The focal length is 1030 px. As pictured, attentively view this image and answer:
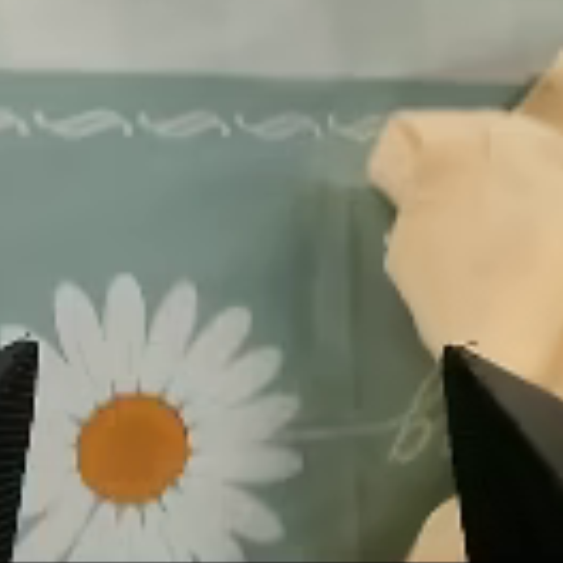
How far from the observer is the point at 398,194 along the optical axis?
362mm

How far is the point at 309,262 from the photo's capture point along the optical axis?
1.183ft

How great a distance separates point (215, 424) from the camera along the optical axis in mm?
348

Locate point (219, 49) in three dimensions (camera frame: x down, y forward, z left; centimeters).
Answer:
(-8.0, 35.0, 2.1)

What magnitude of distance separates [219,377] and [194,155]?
76mm

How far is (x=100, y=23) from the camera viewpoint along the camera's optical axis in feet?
1.099

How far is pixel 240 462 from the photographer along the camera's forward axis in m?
0.352

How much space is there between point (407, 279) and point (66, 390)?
4.67 inches

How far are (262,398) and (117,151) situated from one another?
9.8 cm

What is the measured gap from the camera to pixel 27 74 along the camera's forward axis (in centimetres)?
32.6

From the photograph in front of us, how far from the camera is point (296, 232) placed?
0.359 metres

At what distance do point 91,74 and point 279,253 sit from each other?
0.290 feet

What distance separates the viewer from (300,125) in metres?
0.360

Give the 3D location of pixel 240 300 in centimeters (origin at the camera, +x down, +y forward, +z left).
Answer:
(0.7, 35.2, 1.4)

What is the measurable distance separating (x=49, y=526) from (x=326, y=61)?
0.604ft

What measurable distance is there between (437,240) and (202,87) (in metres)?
0.095

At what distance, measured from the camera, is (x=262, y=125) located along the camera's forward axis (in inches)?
13.98

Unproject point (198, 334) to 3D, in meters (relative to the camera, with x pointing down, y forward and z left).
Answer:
(0.018, 0.346, 0.028)
